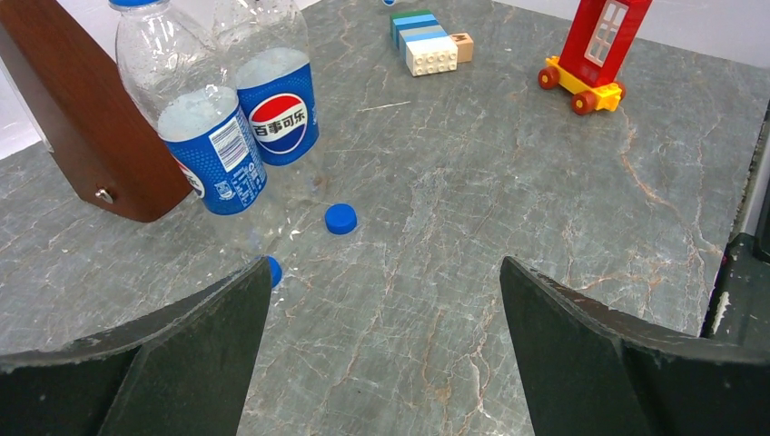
1. If they were exactly equal in size, which would fill more of the frame: the bottle seen at (177, 82) or the blue cap seen at (340, 218)?
the bottle
2. If I put my fingers on the left side of the bottle seen at (177, 82), from the camera's view, are they between the bottle seen at (177, 82) and the blue cap seen at (340, 218)?
no
3. If this image were rotated 180 degrees, on which side of the blue cap seen at (340, 218) would the bottle seen at (177, 82) be, left or right?
right
4. If a ripple spread out evenly in all directions from the camera, which object would it pass second, the blue cap seen at (340, 218) or the bottle seen at (177, 82)?
the blue cap
